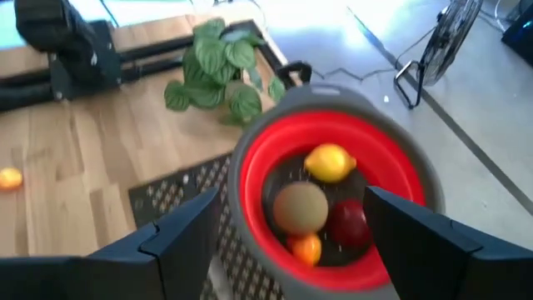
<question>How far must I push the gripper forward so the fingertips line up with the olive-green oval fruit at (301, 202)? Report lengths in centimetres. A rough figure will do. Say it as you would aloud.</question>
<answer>Twelve centimetres.</answer>
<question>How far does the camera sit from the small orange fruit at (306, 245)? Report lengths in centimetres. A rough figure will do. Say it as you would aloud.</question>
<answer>Twenty-five centimetres.</answer>
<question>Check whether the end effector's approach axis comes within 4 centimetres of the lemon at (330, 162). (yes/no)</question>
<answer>No.</answer>
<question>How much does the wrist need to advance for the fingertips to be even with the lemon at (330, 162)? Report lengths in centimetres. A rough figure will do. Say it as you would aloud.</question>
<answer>Eighteen centimetres.</answer>
